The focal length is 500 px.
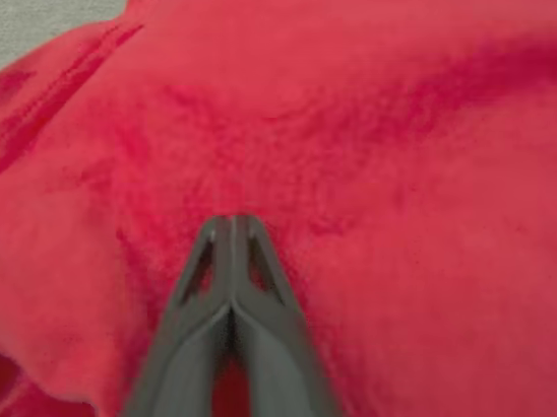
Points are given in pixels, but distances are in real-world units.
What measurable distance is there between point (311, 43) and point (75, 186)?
0.07 meters

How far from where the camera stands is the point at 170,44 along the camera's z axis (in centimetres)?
13.2

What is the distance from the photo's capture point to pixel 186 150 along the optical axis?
12.0 cm

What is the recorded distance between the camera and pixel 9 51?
0.24 m

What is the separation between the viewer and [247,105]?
0.392ft

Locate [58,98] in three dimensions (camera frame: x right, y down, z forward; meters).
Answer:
(-0.060, -0.030, 0.130)

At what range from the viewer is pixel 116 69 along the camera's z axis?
131 millimetres

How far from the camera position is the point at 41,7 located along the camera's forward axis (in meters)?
0.26

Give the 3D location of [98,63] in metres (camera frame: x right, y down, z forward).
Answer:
(-0.051, -0.042, 0.137)

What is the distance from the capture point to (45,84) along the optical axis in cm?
13.1

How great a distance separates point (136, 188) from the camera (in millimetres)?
119
